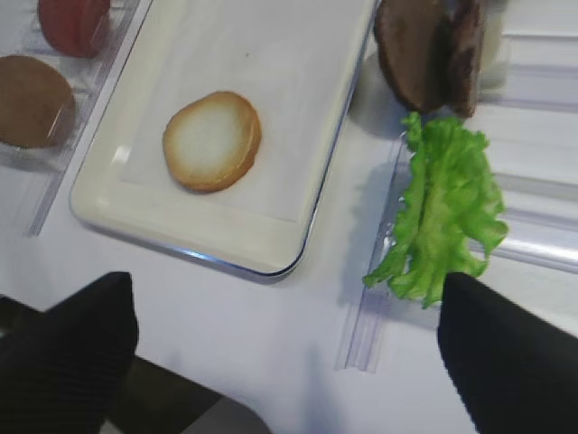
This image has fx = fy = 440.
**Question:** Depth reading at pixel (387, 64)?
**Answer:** roughly 28.8 centimetres

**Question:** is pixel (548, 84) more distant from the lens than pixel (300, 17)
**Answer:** no

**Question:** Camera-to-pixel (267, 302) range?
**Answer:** roughly 34.9 centimetres

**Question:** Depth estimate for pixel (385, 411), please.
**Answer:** roughly 29.5 centimetres

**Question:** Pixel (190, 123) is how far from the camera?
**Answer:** roughly 40.8 centimetres

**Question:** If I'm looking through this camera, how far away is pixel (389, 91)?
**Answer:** roughly 36.6 centimetres

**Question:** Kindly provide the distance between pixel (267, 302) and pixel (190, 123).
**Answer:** roughly 18.0 centimetres

